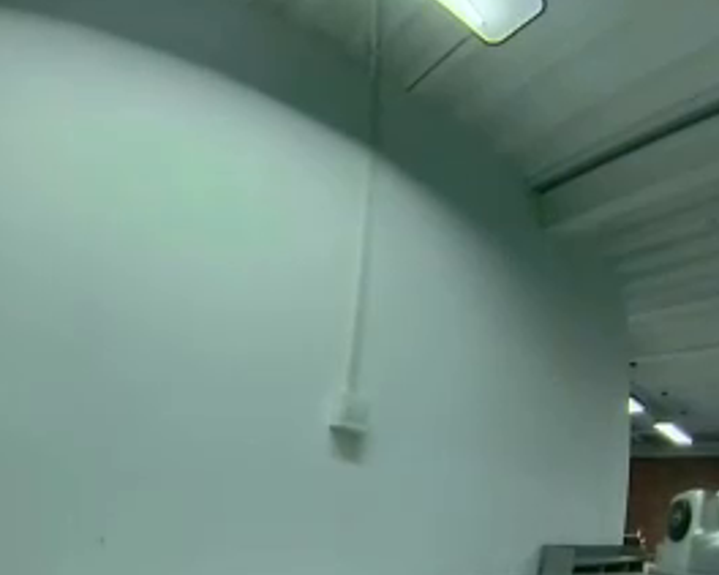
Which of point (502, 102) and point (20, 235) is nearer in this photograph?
point (20, 235)

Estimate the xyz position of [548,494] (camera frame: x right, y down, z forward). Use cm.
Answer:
(74.3, 72.8, 137.3)

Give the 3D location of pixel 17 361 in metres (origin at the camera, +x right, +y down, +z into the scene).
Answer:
(-0.604, 0.093, 0.580)

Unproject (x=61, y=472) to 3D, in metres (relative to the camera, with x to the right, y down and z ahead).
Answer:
(-0.525, 0.297, 0.552)

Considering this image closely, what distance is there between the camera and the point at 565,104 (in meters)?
1.51

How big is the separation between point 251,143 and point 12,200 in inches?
22.78

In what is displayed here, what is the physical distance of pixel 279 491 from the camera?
0.78 metres

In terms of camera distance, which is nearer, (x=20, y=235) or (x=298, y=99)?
(x=20, y=235)

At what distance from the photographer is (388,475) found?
37.82 inches

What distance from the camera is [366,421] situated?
0.93 metres

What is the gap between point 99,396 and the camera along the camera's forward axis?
0.64 m

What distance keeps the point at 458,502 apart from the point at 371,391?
0.45 meters

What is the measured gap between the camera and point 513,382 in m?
1.40

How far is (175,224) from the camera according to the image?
33.86 inches

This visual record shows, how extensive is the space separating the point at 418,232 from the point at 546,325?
28.49 inches

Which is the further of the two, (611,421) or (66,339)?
(611,421)

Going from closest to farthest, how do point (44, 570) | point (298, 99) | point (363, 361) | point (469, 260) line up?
point (44, 570), point (363, 361), point (298, 99), point (469, 260)

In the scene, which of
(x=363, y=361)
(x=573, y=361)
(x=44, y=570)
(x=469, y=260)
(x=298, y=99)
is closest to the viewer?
(x=44, y=570)

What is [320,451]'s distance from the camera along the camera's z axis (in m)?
0.87

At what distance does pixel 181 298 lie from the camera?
80.8 centimetres

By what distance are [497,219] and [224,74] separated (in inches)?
42.04

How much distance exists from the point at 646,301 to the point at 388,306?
228.8 centimetres

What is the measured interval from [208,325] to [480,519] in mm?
983
